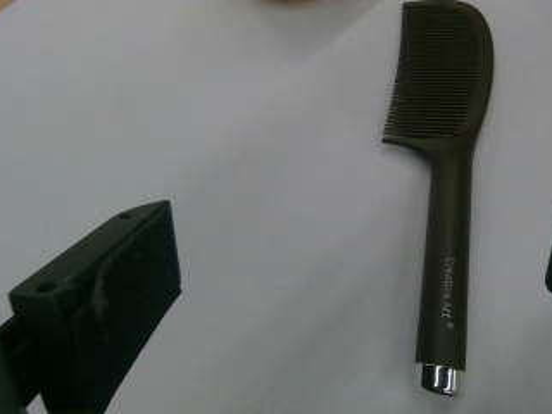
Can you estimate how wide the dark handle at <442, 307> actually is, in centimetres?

1.7 centimetres

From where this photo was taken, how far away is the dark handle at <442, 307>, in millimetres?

149 millimetres

